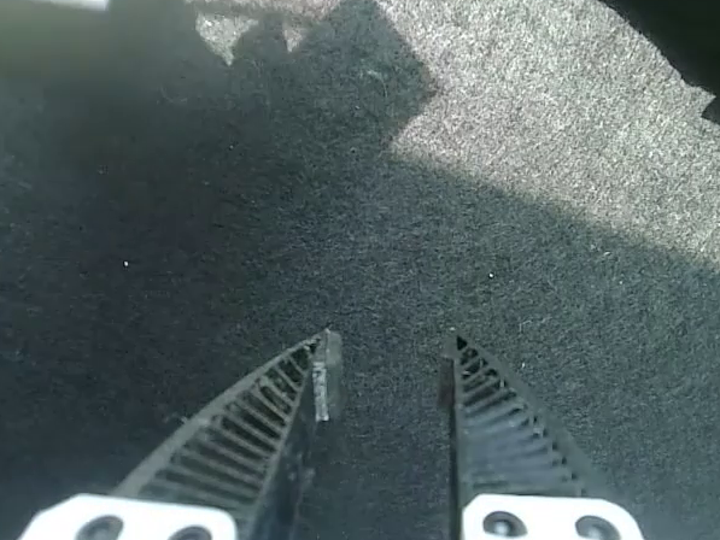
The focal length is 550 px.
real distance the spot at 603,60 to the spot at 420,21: 6 centimeters
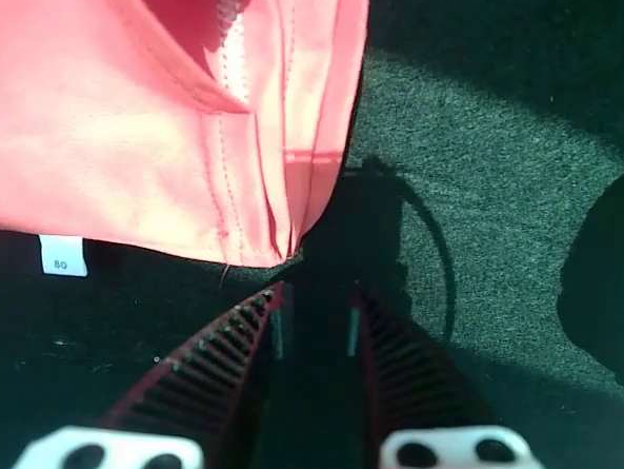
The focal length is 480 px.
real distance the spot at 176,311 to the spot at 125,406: 13 centimeters
